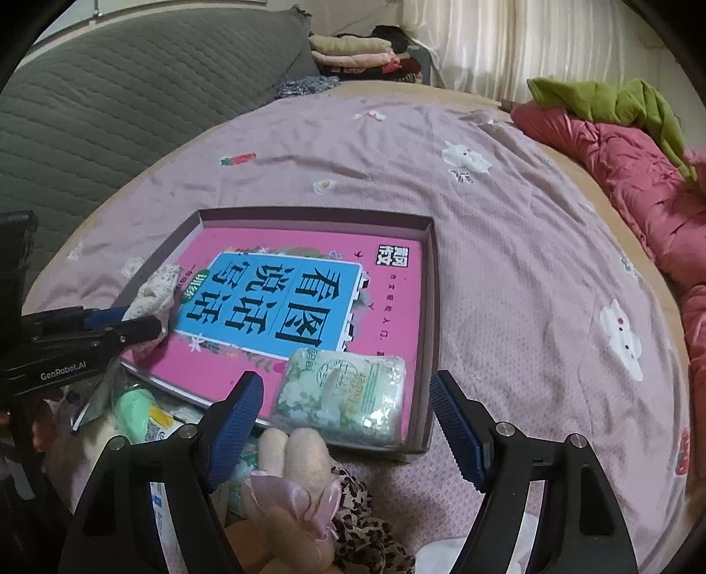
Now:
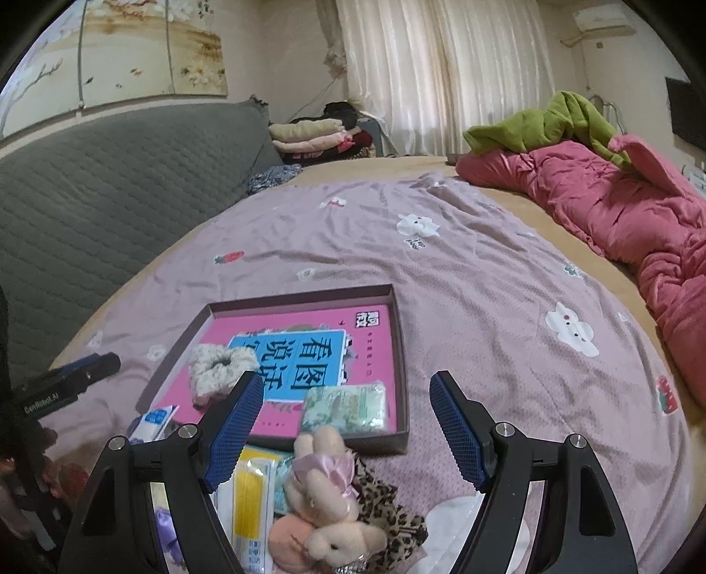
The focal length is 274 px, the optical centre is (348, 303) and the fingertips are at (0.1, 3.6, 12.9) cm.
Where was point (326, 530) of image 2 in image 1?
out of view
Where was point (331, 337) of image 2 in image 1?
[341, 271]
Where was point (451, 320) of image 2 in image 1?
[499, 284]
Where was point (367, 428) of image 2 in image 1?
[369, 431]
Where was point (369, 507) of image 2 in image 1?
[349, 550]
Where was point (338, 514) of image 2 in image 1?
[307, 566]
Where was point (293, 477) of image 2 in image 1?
[252, 495]
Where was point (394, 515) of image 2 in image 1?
[380, 562]
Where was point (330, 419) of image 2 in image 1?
[319, 405]
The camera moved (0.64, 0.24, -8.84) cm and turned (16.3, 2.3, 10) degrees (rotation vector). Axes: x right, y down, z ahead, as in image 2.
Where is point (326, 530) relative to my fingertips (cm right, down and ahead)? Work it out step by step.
Match in image 1: out of view, so can't triangulate
Depth by eye ≈ 12.0 cm
Right of the camera ≈ -1.3 cm
Down from the camera ≈ 13.5 cm
Offset = (right, down, depth) - fingertips = (-1.3, 13.5, 12.0) - (0.1, 3.6, 12.9) = (-1.4, 9.9, -0.9) cm
Is that point where the fingertips would close? no
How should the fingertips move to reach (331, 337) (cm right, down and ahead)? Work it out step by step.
Match in image 1: (341, 271)
Lens distortion: small
Corrected for the turn = (341, 271) rotated by (-16.3, -2.3, -10) degrees = (331, 352)
Parallax in y = 352 - 337 = 15 px
Pixels from centre = 352 - 303 = 49 px
Depth = (focal length * move down - pixels from centre * move ahead) / parallax = (274 * 0.24 - 49 * (-8.84)) / 15 = (65.76 - (-433.16)) / 15 = 498.92 / 15 = 33.3 cm
Right of the camera = (x - centre x) * depth / focal length = (331 - 348) * 33.3 / 274 = -2.1 cm
Down from the camera = (y - centre y) * depth / focal length = (337 - 303) * 33.3 / 274 = 4.1 cm
Offset = (right, down, depth) - fingertips = (-2.1, 4.1, 33.3) - (0.1, 3.6, 12.9) = (-2.2, 0.5, 20.4) cm
Is that point where the fingertips would close? no
